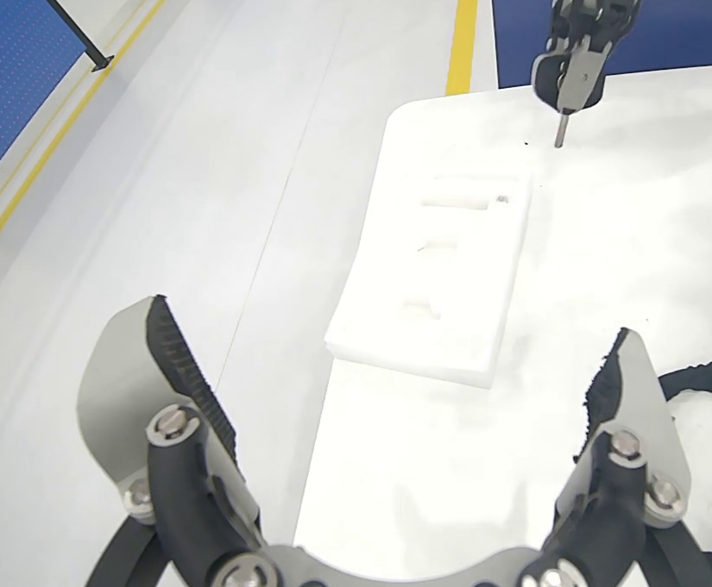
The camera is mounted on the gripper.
Find the depth of the surface at <40, 40>. Use meters. Roughly is fine. Answer in a sentence. It's 2.9 m away.
The surface at <302, 220> or the surface at <460, 347>, farther from camera? Answer in a sentence. The more distant is the surface at <302, 220>.
What distance is there between the surface at <701, 104> and the surface at <90, 302> (meters)? Roughly is fine. Answer in a sentence. The distance is about 2.0 m.
I'm wondering how far the surface at <679, 409> is from the surface at <302, 220>. Use meters. Roughly is fine. Tell me briefly. Best guess: 1.4 m.
